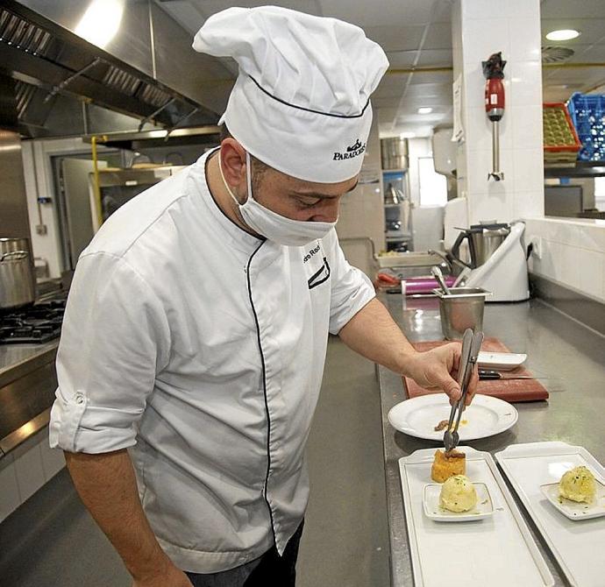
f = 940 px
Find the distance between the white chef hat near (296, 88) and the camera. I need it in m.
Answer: 1.443
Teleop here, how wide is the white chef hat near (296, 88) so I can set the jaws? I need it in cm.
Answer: 25.4
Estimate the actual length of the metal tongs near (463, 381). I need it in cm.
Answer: 21.4
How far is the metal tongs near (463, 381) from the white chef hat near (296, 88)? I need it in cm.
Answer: 59.1
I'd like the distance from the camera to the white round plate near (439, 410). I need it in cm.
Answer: 188.4
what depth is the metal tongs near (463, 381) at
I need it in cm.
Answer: 165.6
